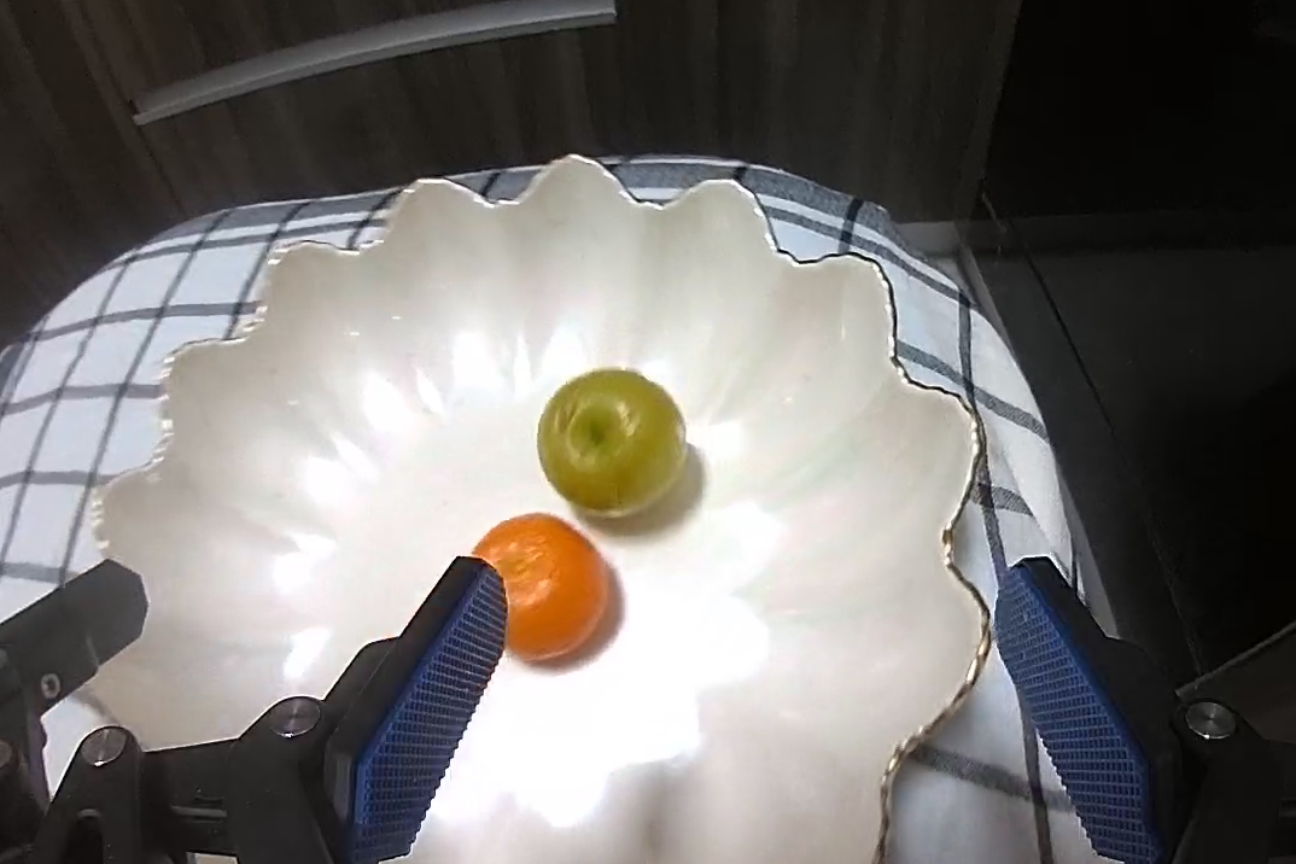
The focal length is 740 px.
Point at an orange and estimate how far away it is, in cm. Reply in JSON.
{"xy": [556, 579], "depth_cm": 20.1}
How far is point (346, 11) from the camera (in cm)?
59.6
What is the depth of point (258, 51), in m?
0.60
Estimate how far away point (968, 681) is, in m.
0.15
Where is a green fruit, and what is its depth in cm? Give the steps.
Pixel: (609, 427)
Endpoints: (538, 454), (683, 429)
Apparent span = sqrt((683 - 538)**2 + (454 - 429)**2) = 147 px
Real span ~ 4.7 cm
Depth = focal length * real span / apparent span = 740 * 4.7 / 147 = 23.7 cm
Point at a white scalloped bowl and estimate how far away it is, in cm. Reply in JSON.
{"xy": [664, 797], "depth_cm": 18.8}
